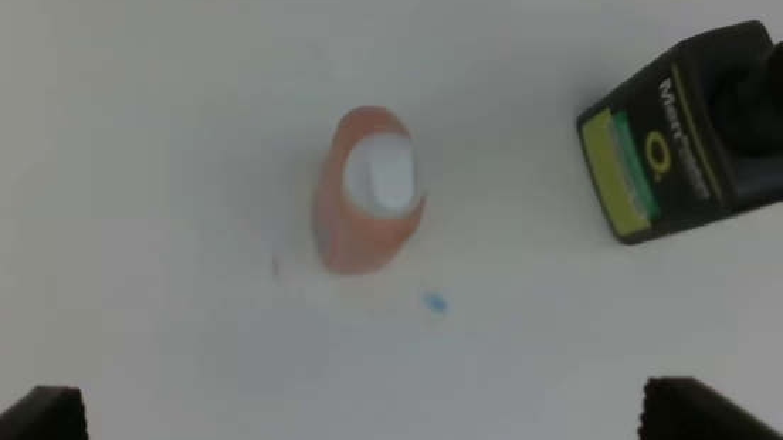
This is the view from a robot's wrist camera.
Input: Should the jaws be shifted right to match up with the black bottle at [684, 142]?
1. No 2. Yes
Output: 2
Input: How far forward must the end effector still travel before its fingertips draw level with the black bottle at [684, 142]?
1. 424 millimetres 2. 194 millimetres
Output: 2
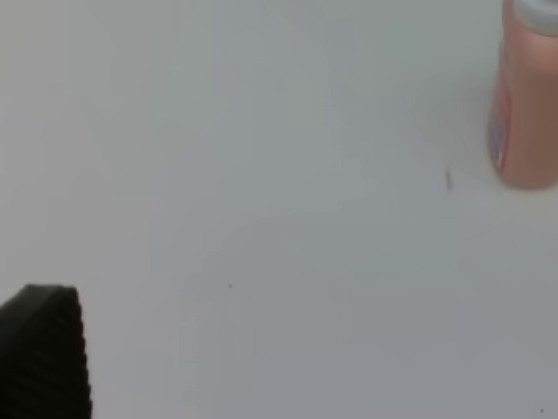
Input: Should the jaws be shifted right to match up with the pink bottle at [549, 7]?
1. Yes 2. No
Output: 1
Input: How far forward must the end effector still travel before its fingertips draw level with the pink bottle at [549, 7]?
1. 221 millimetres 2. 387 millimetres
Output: 1
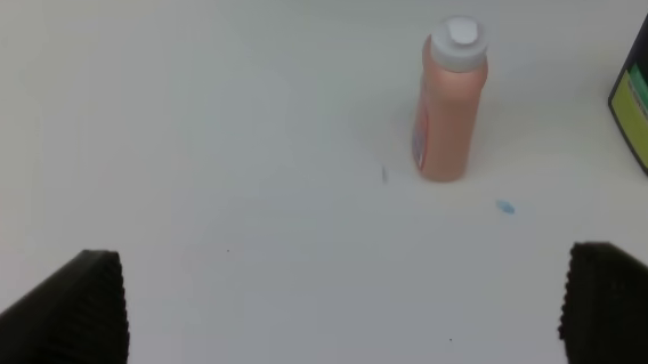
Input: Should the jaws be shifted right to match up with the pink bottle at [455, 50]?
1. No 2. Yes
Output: 2
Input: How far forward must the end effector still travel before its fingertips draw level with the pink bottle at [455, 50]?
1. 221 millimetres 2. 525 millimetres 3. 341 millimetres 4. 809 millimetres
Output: 1
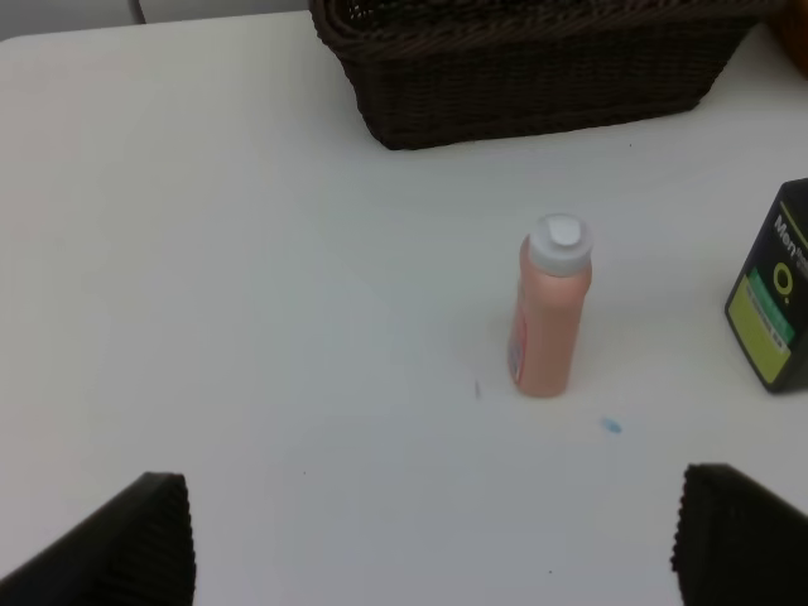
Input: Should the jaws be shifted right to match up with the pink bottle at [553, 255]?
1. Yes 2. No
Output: 1
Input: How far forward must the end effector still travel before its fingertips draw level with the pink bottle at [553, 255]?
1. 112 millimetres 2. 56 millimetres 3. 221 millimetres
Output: 3
